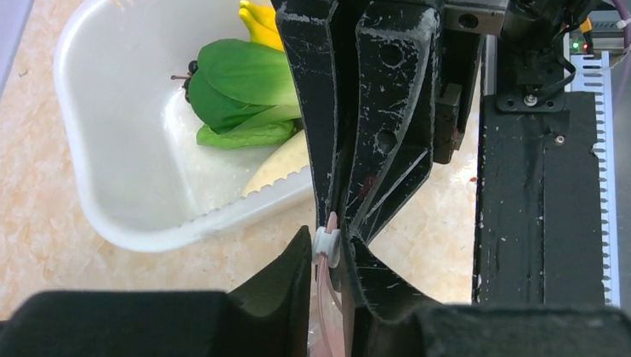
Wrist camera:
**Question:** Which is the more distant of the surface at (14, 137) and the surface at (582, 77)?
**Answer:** the surface at (14, 137)

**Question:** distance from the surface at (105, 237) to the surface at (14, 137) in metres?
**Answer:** 0.391 m

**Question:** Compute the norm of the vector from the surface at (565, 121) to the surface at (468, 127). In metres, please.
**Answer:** 0.099 m

